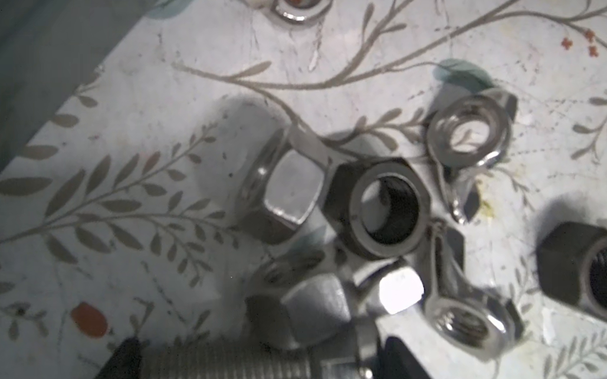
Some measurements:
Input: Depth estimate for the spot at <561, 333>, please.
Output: 13.9 cm
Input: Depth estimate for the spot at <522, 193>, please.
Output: 13.2 cm
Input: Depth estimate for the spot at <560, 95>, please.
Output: 13.4 cm
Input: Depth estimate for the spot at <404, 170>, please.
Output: 10.5 cm
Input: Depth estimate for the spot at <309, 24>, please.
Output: 10.3 cm
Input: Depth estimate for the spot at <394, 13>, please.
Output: 11.5 cm
